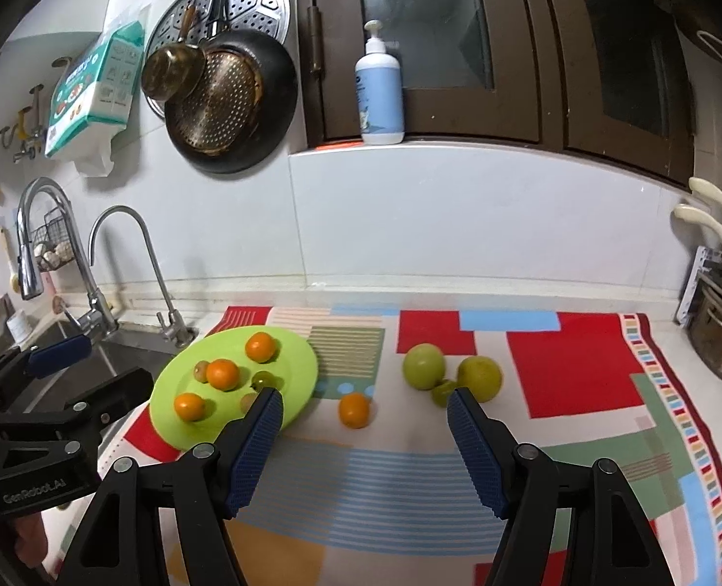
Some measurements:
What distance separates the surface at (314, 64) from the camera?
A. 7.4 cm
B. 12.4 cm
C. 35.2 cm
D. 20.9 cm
C. 35.2 cm
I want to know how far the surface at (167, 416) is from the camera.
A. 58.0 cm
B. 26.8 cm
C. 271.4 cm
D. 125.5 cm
B. 26.8 cm
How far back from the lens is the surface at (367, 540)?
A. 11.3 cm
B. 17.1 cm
B. 17.1 cm
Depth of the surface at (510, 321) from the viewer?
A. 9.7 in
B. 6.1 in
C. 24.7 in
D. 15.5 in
D. 15.5 in
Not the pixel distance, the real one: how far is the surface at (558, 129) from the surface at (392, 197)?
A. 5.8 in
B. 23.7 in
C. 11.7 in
C. 11.7 in
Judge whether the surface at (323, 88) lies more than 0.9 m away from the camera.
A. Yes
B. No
B. No
